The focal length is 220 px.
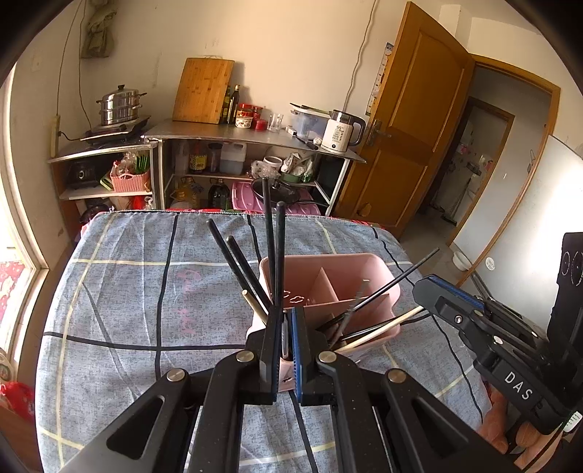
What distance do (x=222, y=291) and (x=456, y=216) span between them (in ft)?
13.768

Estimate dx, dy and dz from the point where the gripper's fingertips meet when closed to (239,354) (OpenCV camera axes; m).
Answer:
(-0.019, 0.004, -0.051)

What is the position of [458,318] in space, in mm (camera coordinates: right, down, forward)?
(105, 39, 106)

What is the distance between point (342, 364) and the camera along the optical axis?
7.4 centimetres

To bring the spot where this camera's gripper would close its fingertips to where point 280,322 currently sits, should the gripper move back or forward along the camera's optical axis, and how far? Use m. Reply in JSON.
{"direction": "back", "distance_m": 0.025}

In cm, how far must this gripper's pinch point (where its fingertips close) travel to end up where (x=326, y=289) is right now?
11.2

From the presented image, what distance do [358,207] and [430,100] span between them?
3.275 feet

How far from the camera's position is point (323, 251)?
0.469 meters

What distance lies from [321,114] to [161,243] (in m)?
1.178

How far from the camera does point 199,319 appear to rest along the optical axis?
0.933 feet

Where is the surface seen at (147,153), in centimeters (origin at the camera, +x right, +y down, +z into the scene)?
(-73.0, -52.4, 90.3)

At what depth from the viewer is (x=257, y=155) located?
1433 millimetres

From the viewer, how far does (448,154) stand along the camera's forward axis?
231.5 centimetres

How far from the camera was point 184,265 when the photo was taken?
350 mm

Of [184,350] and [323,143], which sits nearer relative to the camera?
[184,350]

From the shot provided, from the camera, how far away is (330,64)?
1082mm

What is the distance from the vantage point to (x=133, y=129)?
0.784 metres

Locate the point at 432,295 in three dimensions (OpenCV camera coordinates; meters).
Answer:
(0.095, 0.027, 0.125)

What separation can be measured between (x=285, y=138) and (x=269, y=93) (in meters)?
0.395

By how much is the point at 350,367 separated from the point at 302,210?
1316mm

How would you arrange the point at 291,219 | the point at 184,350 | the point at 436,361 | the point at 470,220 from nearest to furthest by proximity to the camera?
the point at 184,350, the point at 436,361, the point at 291,219, the point at 470,220

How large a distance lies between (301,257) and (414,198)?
180.5 centimetres

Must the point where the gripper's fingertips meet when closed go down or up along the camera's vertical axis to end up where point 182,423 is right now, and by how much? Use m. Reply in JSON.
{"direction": "down", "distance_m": 0.019}

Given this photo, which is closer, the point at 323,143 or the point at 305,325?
the point at 305,325

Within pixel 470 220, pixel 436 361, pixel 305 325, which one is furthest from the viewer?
pixel 470 220

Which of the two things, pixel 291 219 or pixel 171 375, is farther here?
pixel 291 219

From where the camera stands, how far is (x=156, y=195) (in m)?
1.020
